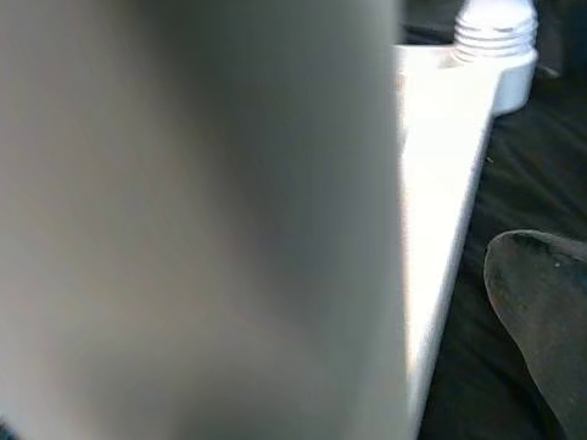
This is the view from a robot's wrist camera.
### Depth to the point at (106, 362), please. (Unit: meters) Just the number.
0.086

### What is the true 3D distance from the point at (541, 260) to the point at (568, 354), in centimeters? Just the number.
1.7

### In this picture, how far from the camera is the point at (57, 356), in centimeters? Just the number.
8.5

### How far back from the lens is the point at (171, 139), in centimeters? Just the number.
5.1

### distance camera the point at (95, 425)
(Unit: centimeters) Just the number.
9.2

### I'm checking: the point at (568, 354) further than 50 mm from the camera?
yes

